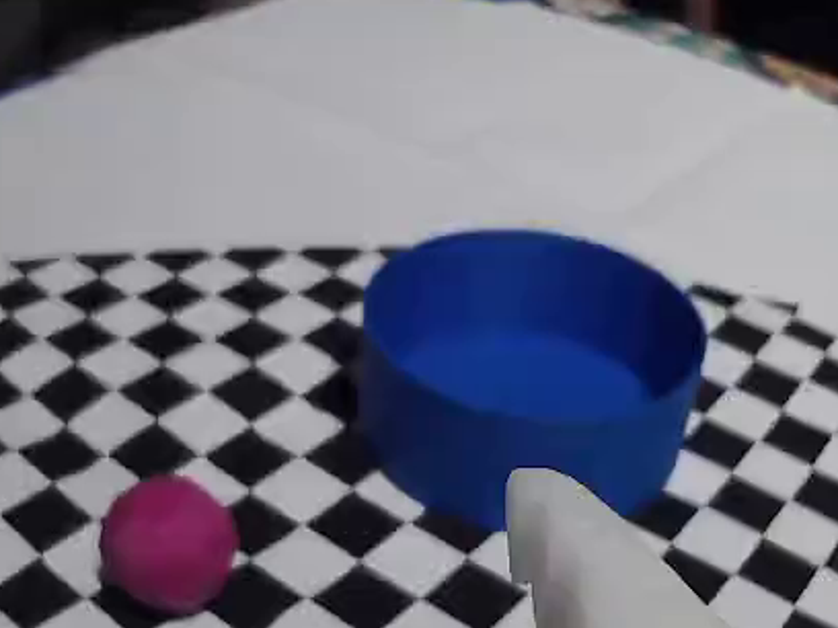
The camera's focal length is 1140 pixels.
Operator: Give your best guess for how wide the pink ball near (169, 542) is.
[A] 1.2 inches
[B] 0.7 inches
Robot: A
